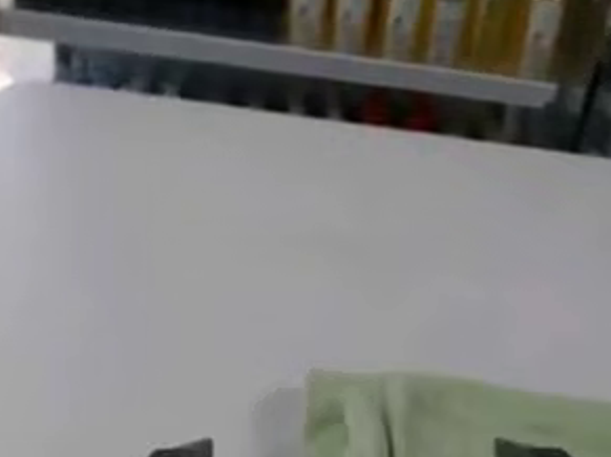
> How far into the scene is point (414, 78), counting from the camera in centimeters?
I'd say 108.9 cm.
> Looking at this photo, what's the depth of point (410, 166) in centimeters?
The depth is 54.5 cm.
> Say how much deeper point (202, 89) sits than point (511, 300). [centimeters]
Roughly 91.1 cm farther from the camera.
> Depth comparison between point (219, 126) and point (385, 68): which is farther?
It would be point (385, 68).
